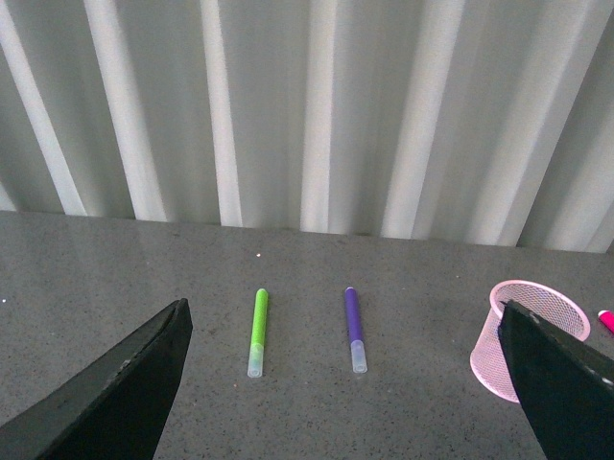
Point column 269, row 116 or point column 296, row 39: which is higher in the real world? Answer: point column 296, row 39
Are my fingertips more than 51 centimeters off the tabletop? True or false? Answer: false
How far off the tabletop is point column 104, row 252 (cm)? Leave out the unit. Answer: 0.0
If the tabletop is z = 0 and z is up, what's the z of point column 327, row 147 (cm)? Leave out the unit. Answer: 16.4
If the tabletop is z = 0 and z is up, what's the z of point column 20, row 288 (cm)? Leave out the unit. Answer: 0.0
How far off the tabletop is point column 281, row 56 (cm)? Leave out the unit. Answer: 28.4
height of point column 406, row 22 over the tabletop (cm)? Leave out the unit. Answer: 33.7
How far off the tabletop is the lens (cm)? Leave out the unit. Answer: 34.9
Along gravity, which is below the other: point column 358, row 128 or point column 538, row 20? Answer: point column 358, row 128
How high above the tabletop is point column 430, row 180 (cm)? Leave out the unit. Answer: 11.5
